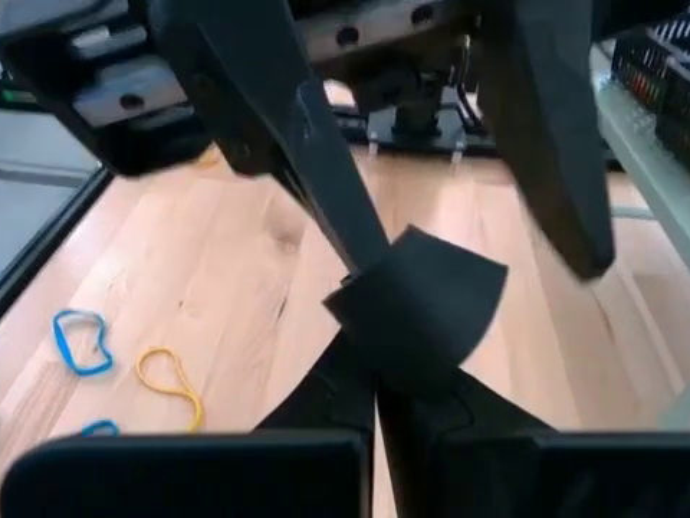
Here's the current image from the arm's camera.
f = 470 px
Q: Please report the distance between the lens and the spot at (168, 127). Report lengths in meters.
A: 0.146 m
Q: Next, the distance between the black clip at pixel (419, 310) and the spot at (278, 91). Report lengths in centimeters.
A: 5.2 cm
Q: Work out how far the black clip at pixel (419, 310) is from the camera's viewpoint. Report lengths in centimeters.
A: 7.9 cm
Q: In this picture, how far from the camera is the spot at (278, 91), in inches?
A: 3.7 in
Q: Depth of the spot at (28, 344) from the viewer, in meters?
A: 0.367 m
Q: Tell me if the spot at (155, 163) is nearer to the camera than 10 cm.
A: no
